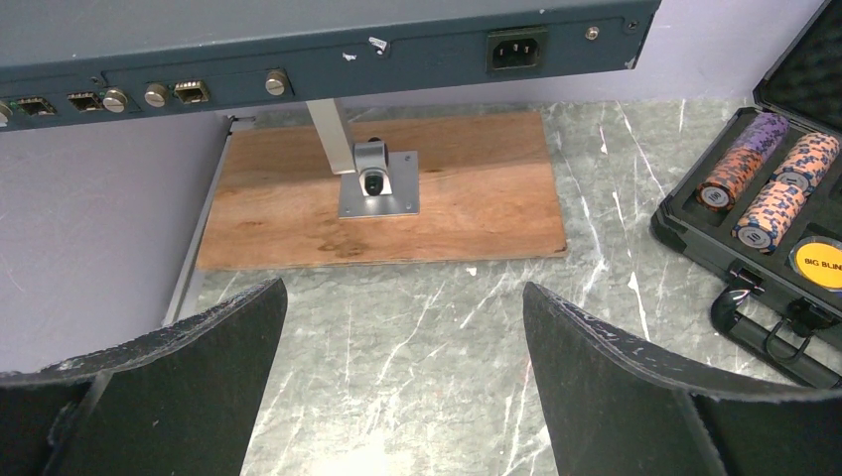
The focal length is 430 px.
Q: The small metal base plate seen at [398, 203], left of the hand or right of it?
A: Left.
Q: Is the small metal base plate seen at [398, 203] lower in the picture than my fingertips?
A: No.
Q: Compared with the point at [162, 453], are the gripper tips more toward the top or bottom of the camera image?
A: Top.
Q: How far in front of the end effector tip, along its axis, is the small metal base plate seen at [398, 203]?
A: Around 290 mm.
